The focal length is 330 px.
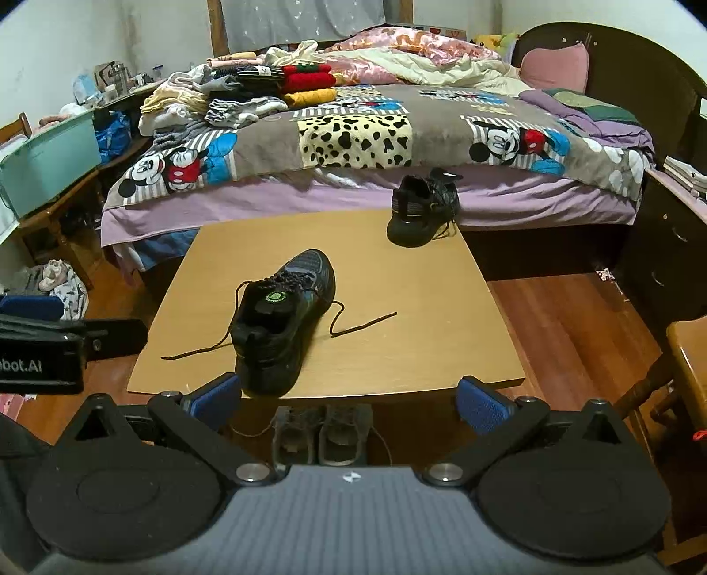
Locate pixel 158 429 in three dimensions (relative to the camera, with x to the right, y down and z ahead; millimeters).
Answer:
(-51, 35, 72)

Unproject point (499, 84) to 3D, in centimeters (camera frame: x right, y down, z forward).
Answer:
(77.4, -110.1, 129.5)

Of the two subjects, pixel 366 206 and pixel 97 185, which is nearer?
pixel 366 206

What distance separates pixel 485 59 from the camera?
127.0cm

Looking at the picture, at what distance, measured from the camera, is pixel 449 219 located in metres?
0.717

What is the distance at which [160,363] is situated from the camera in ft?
1.575

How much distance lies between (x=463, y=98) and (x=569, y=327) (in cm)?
92.8

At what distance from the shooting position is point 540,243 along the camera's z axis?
37.56 inches

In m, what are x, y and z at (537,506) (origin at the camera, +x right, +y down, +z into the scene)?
(0.032, 0.035, 0.041)

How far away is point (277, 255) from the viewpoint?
67.3cm

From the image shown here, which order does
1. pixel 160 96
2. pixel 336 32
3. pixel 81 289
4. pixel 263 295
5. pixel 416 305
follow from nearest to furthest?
pixel 263 295, pixel 416 305, pixel 160 96, pixel 81 289, pixel 336 32

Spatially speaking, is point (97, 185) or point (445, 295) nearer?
point (445, 295)

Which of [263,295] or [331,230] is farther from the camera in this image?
[331,230]

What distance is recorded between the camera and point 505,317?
3.025 ft

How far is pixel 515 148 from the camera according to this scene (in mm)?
781

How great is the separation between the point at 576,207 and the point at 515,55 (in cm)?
158.3

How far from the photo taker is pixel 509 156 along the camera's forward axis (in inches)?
31.33

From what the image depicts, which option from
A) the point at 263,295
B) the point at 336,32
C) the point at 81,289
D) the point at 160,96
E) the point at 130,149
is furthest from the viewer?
the point at 336,32

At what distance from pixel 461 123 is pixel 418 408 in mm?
757

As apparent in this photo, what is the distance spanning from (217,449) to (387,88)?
1.528m

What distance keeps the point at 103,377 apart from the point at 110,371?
0.034 meters

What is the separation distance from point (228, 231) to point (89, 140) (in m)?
1.110

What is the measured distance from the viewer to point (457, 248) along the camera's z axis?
66.5cm
